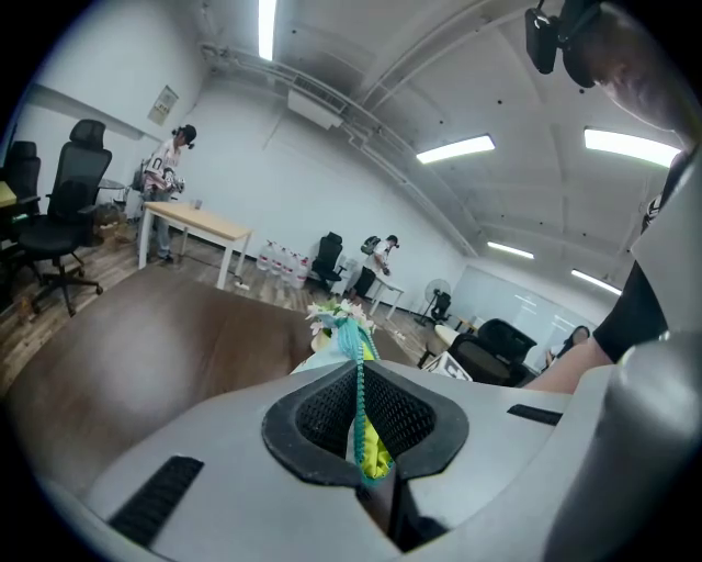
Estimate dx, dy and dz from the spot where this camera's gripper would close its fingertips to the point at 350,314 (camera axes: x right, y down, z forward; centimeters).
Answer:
(-2.9, 5.6, 40.8)

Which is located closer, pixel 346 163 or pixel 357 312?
pixel 357 312

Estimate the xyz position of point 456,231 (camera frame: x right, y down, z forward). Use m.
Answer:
(2.644, -1.306, 3.937)

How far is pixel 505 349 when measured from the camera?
2.106ft

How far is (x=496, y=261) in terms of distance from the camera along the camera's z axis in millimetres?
4526

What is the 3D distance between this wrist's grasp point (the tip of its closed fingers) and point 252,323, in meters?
0.52

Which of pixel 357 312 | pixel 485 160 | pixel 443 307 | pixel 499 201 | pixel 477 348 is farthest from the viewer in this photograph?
pixel 443 307

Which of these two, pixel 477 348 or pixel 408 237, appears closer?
pixel 477 348

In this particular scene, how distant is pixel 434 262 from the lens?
4.82 meters

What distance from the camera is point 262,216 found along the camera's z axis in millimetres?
2730

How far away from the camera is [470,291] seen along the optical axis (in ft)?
16.22

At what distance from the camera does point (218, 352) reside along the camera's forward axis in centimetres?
31.9

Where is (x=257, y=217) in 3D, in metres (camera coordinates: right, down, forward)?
(-1.852, -1.155, 2.699)

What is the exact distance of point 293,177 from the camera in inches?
105.46

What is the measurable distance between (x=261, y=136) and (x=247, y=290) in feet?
8.91

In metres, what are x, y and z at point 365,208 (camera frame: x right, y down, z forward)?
(0.185, -1.565, 3.423)

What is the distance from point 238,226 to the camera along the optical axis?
166.3 cm

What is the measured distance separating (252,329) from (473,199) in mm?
5142

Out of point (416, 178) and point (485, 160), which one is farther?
point (416, 178)

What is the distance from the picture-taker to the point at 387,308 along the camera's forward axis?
14.652 ft

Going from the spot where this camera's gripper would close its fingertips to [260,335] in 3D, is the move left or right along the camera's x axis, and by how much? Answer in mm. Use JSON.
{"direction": "left", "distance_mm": 308}

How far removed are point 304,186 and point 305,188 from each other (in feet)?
0.15

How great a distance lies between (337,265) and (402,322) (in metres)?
2.13

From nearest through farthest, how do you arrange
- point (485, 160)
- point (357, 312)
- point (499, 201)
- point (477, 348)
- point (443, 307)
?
point (357, 312) < point (477, 348) < point (485, 160) < point (499, 201) < point (443, 307)

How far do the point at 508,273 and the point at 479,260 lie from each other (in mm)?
1117

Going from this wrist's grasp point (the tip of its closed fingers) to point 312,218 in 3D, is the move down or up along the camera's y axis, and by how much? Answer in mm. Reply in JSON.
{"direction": "up", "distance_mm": 1261}

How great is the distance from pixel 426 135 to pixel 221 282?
3.95m
